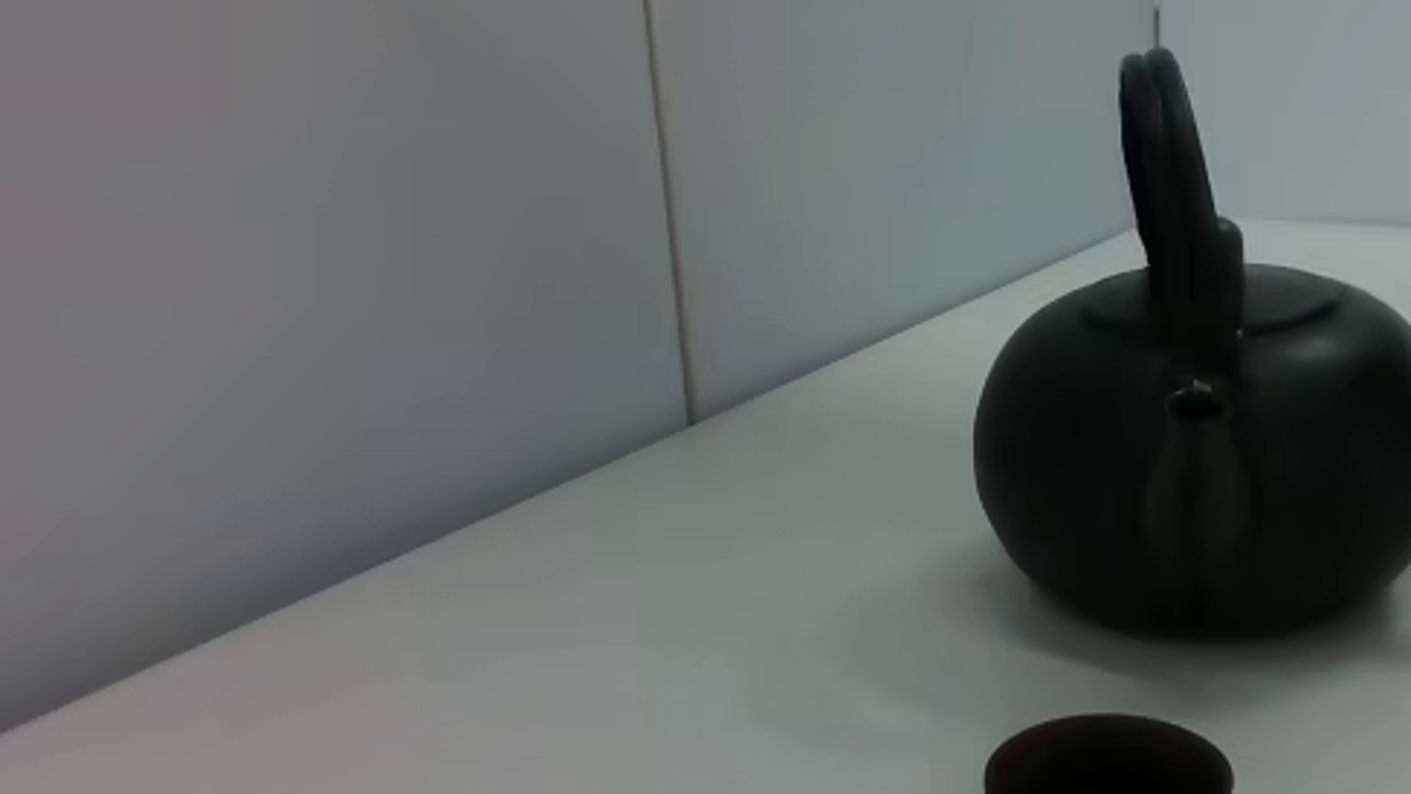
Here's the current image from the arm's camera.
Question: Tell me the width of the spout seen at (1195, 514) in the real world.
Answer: Approx. 0.025 meters

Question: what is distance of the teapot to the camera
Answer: Approx. 0.436 meters

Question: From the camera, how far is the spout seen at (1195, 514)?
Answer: Approx. 0.445 meters

